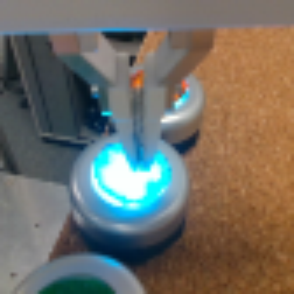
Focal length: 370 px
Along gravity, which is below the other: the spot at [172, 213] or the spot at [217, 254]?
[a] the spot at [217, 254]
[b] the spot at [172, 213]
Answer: a
